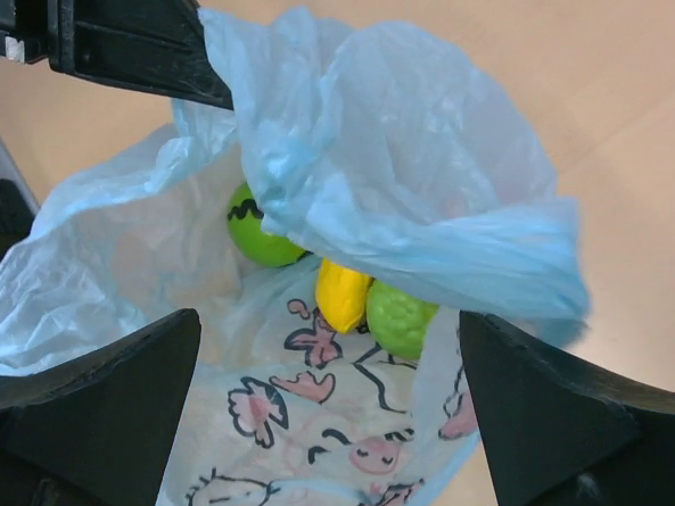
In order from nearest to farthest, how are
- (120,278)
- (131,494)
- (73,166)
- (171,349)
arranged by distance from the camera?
(131,494) < (171,349) < (120,278) < (73,166)

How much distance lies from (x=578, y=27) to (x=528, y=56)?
0.043 m

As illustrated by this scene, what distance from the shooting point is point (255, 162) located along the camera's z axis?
176 millimetres

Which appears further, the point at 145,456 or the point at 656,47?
the point at 656,47

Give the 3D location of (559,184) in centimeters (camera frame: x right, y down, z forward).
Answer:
(18.3, -5.6, 36.7)

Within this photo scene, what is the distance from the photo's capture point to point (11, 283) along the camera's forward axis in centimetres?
24.0

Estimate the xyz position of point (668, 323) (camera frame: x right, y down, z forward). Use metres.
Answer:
(0.259, 0.055, 0.344)

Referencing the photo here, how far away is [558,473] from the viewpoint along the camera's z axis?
0.266 ft

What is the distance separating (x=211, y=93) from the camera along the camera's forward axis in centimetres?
21.8

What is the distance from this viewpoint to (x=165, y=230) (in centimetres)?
31.9

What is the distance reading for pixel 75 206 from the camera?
9.35 inches

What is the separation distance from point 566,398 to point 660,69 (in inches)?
15.02

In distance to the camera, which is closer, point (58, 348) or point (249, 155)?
point (249, 155)

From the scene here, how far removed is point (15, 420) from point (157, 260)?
0.852 feet

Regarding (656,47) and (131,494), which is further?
(656,47)

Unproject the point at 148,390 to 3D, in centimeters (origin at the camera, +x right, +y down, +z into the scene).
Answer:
(-4.7, 3.4, 11.1)

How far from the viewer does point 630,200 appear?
35.2 centimetres

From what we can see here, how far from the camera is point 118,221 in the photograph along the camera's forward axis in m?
0.286

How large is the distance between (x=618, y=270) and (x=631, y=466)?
0.348 m

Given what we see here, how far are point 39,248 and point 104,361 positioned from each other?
0.613ft

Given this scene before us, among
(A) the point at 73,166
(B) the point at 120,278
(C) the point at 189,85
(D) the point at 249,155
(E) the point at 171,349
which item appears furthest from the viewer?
(A) the point at 73,166

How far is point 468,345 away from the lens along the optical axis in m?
0.140
